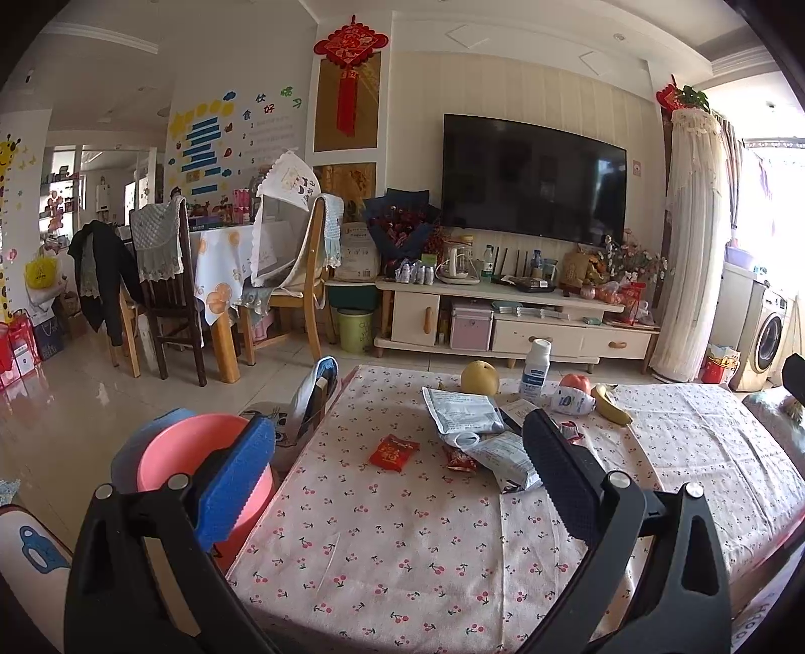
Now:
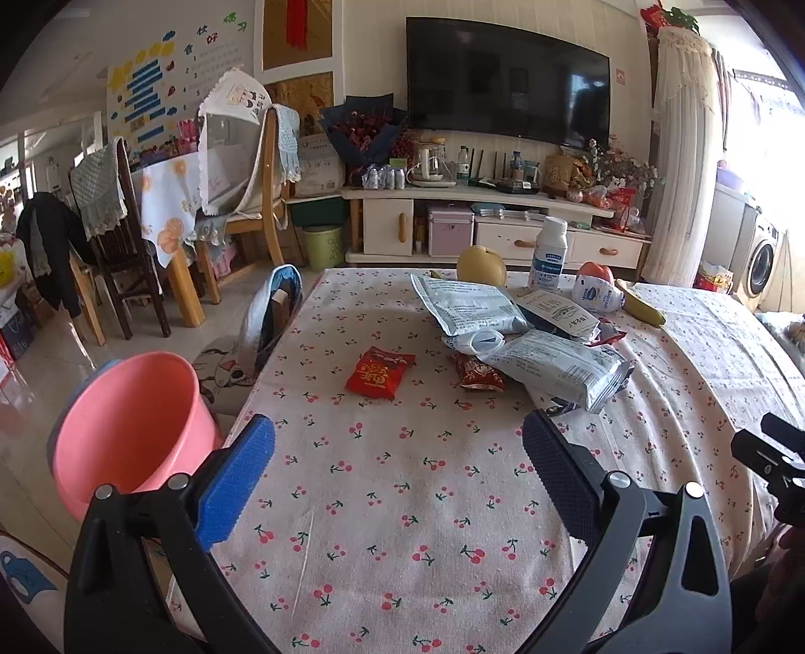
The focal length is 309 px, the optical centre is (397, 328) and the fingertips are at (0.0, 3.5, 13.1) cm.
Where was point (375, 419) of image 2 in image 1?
[386, 482]
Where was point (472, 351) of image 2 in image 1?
[456, 445]
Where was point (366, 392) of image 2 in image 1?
[382, 464]
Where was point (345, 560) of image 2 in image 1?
[357, 562]
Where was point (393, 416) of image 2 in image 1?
[399, 482]
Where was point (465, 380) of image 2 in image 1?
[450, 463]
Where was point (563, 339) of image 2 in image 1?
[524, 440]
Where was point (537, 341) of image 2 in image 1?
[504, 441]
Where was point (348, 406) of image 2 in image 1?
[369, 472]
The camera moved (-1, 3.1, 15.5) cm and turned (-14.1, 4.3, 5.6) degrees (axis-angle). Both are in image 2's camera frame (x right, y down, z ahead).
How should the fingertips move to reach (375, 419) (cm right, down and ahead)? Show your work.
In image 1: (386, 482)
Lens distortion: too large to triangulate
Estimated depth ≈ 28.1 cm
Right of the camera ≈ -2.1 cm
Down from the camera ≈ 8.5 cm
Offset = (right, down, depth) - fingertips = (-2.1, 8.5, 28.1) - (0.0, 3.5, 13.1) = (-2.1, 5.0, 15.0) cm
Between the fingers? no
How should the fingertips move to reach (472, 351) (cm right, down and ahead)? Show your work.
In image 1: (456, 445)
Lens distortion: too large to triangulate
Estimated depth ≈ 28.6 cm
Right of the camera ≈ 7.1 cm
Down from the camera ≈ 2.1 cm
Offset = (right, down, depth) - fingertips = (7.1, 2.1, 28.6) - (0.0, 3.5, 13.1) = (7.1, -1.4, 15.5) cm
Between the fingers? no
